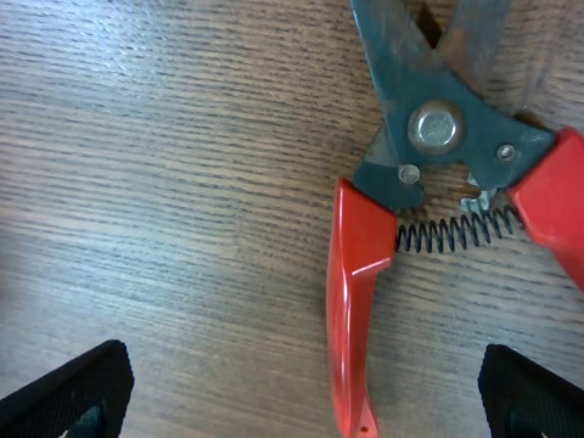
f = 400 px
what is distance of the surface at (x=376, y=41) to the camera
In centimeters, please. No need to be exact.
9
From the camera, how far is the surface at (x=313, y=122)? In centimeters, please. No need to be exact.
12
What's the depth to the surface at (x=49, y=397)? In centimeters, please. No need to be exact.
7
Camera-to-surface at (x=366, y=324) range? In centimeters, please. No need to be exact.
12
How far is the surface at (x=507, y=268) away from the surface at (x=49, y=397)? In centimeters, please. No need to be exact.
12
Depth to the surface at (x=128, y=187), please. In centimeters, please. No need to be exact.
14
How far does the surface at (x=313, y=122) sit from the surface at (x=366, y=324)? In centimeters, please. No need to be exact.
6
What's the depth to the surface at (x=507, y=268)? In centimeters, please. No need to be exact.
12
